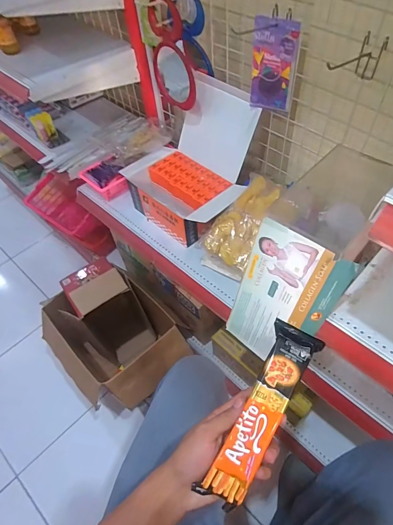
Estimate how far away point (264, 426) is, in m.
0.33
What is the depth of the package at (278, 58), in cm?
70.9
